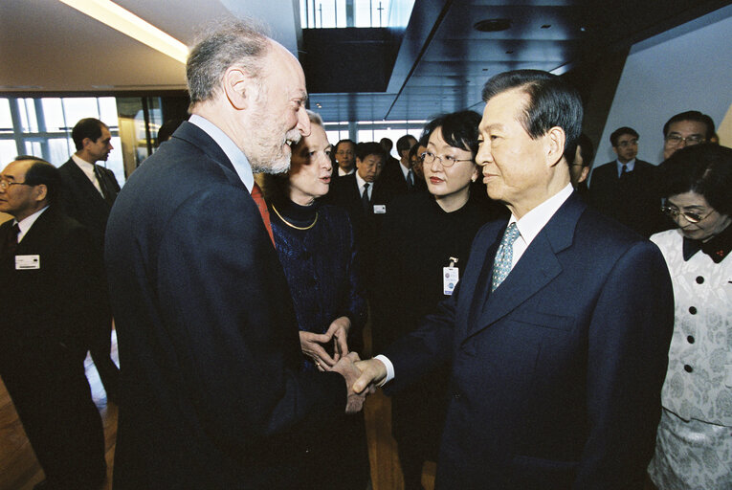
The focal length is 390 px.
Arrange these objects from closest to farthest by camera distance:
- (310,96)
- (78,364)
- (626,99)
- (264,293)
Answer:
(264,293) → (78,364) → (626,99) → (310,96)

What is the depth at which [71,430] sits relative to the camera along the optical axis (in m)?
2.25

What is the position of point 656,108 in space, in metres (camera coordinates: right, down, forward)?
(4.69, -2.20, 6.21)

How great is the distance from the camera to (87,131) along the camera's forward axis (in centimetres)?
395

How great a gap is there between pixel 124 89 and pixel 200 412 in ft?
24.8

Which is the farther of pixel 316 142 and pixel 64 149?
pixel 64 149

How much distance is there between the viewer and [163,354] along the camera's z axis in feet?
2.76

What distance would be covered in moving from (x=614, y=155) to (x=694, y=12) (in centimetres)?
259

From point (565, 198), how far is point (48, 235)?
2.69 m

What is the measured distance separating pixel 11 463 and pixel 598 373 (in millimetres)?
3654

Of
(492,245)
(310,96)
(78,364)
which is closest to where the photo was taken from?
(492,245)

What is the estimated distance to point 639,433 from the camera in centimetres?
96

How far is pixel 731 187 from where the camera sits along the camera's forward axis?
1.58 meters

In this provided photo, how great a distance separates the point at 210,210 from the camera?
0.74 meters

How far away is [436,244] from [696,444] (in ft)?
4.58

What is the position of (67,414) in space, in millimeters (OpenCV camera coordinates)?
(-1734, 986, 2240)

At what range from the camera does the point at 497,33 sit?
5.77 m

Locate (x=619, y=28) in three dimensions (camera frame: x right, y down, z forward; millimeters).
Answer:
(3680, -3145, 5598)

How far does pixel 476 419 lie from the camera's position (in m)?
1.10

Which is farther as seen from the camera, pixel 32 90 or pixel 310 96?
pixel 310 96

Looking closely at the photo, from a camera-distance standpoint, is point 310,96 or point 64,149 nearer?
point 310,96

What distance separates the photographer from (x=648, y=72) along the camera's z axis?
6387mm

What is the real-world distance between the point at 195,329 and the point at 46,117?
14.8 metres
